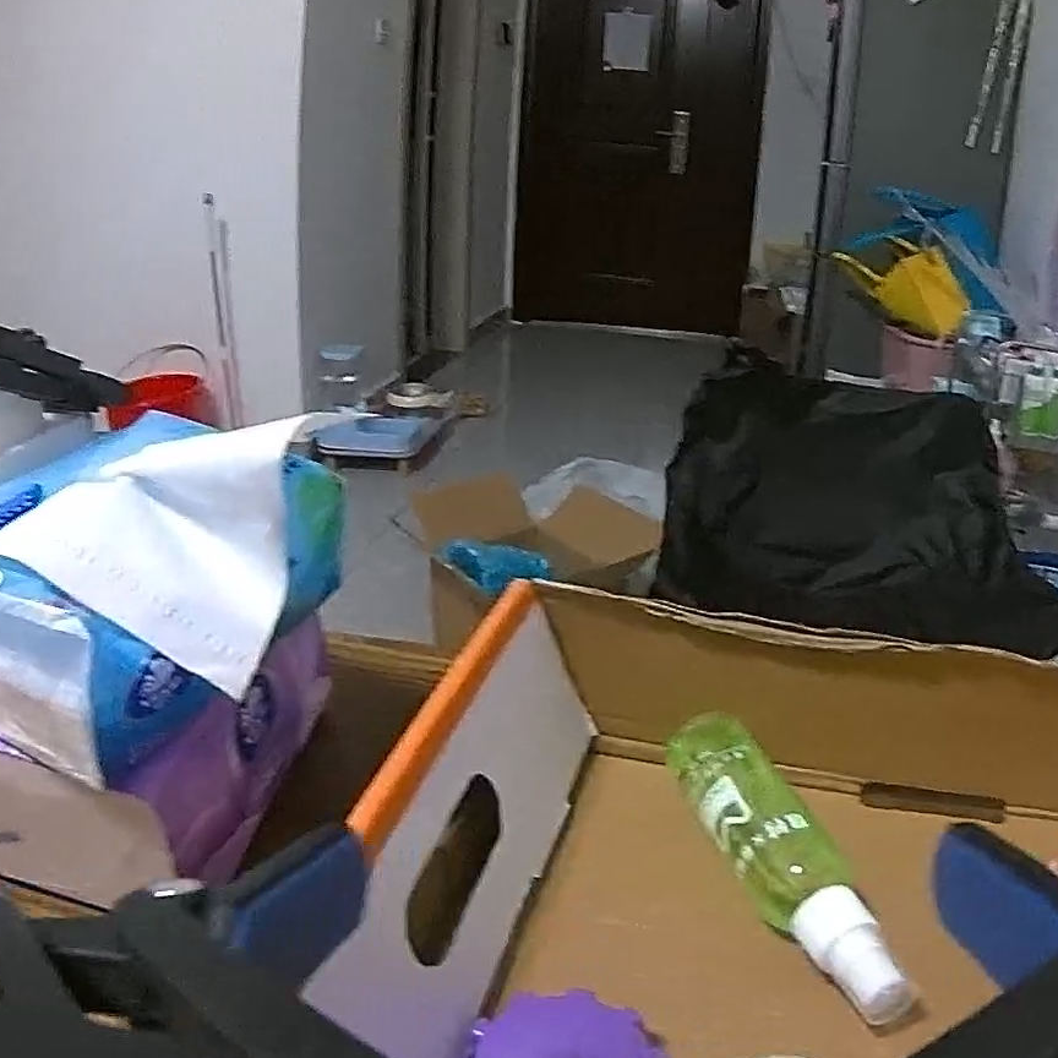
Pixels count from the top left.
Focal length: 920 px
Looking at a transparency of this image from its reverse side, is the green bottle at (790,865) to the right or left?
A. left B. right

A

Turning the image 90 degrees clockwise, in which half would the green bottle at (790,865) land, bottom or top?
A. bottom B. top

A

